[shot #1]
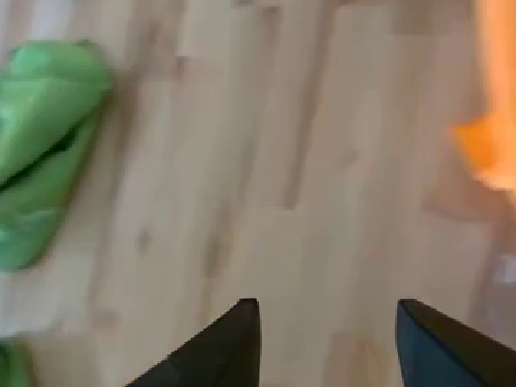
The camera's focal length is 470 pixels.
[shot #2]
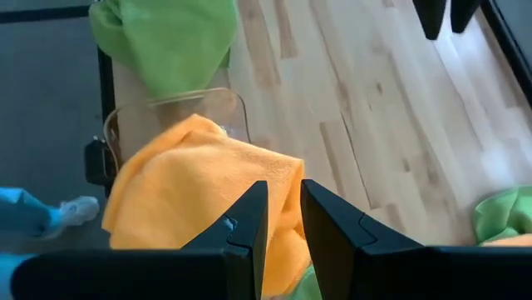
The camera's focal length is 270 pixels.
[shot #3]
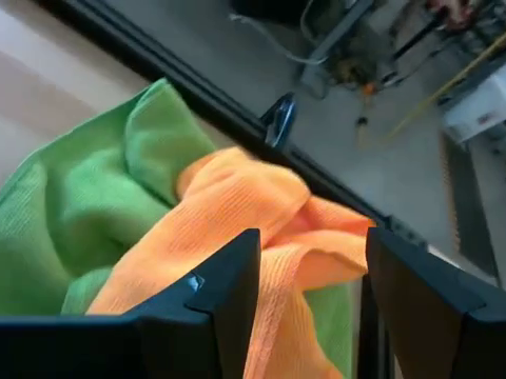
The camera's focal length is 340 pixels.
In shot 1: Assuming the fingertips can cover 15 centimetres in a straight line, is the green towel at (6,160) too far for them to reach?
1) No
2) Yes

2

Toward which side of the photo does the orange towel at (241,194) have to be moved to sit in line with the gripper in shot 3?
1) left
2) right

2

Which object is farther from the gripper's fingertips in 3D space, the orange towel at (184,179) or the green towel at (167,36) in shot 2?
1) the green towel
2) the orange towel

1

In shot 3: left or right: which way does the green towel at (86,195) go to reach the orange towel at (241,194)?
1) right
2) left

1

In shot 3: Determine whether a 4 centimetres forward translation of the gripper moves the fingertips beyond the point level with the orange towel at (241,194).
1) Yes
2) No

2

